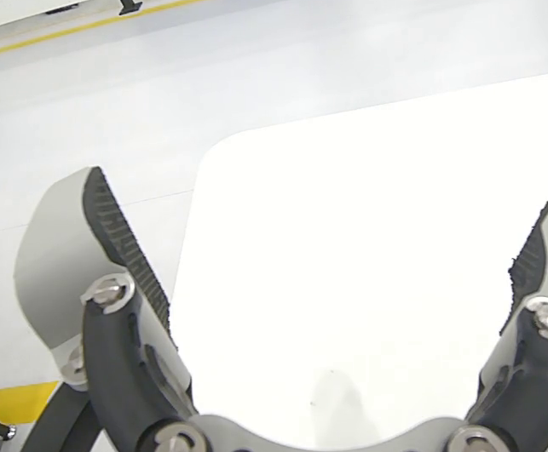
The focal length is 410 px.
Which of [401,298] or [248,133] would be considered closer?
[401,298]

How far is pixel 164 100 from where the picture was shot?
1.825m

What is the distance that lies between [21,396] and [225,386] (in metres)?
1.091

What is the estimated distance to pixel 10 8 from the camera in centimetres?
264.9

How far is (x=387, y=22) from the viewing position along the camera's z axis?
180.4cm

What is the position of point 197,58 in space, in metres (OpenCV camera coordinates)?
(-0.382, -0.830, 2.007)

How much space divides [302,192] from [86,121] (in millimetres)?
1791

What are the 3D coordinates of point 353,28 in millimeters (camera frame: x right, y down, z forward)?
(374, -945, 1847)

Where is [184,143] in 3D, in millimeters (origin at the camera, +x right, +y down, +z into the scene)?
(-342, -317, 1595)

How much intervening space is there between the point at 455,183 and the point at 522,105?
123 mm

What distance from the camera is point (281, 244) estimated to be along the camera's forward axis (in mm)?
343

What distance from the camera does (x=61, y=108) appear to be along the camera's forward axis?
2.000m

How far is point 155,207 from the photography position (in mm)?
1422

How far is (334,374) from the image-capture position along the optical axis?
27.0 cm

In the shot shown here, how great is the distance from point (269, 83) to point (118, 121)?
26.61 inches

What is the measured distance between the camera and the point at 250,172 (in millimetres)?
407

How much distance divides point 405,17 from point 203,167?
1.800 meters

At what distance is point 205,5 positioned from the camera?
240.7 cm

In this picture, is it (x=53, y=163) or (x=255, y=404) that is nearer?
(x=255, y=404)

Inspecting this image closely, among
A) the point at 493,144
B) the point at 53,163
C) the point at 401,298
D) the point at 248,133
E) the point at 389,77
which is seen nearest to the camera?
the point at 401,298

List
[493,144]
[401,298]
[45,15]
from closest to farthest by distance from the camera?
[401,298] → [493,144] → [45,15]

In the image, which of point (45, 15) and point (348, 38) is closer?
point (348, 38)
